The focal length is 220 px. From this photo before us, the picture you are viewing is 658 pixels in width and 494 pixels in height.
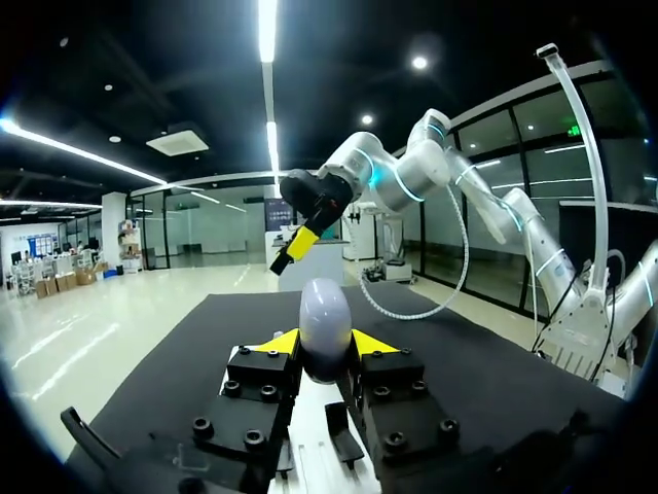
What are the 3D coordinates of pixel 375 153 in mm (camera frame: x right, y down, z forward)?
(95, -210, 431)

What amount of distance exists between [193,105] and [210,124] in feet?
1.827

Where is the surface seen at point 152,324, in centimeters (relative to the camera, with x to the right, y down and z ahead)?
(-186.7, 76.9, 157.6)

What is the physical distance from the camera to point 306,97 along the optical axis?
90.81 inches

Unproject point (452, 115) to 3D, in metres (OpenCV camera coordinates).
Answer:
(1.890, -2.112, 2.518)

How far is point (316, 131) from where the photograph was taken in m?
3.286

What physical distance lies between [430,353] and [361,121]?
353.4 centimetres

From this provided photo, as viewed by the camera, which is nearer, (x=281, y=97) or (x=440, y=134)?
(x=440, y=134)

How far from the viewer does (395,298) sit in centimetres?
60.0

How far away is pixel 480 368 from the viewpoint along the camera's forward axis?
0.231 metres

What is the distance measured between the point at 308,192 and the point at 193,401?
358 millimetres

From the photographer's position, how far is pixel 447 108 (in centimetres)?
236.1

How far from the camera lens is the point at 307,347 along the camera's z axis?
0.323 feet

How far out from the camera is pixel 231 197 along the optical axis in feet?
15.046

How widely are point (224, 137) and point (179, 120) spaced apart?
94.8cm

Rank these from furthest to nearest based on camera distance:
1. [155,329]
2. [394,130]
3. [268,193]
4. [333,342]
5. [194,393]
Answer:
1. [268,193]
2. [394,130]
3. [155,329]
4. [194,393]
5. [333,342]

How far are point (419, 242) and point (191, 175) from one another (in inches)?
201.25

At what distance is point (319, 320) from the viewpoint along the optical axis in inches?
3.83

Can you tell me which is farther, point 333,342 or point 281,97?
point 281,97

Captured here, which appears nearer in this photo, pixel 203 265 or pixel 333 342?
pixel 333 342

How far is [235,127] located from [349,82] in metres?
1.872

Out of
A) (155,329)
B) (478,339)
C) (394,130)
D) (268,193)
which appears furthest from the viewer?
(268,193)

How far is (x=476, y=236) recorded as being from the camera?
237.2 centimetres
